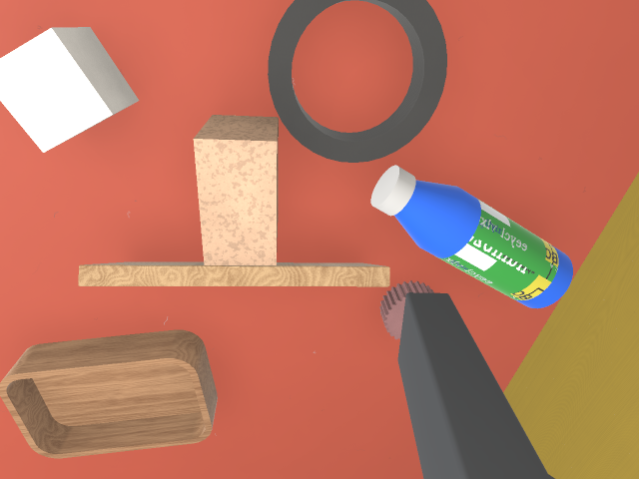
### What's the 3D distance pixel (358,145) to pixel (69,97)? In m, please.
0.158m

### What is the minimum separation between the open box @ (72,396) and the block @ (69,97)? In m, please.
0.160m

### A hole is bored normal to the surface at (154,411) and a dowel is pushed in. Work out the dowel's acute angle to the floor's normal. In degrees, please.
1 deg

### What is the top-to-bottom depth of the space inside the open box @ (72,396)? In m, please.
0.027m

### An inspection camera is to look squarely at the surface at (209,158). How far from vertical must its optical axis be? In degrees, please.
0 deg

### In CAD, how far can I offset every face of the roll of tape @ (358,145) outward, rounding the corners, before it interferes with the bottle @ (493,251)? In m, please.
0.010m

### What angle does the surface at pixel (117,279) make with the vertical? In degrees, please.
62 deg

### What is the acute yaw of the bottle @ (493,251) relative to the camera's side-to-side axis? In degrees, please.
31 deg

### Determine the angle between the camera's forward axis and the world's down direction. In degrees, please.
27 deg

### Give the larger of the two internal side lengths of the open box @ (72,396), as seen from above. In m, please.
0.136m

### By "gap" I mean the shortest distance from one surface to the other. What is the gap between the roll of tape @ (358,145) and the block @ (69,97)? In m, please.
0.081m

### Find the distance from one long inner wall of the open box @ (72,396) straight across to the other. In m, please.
0.084m

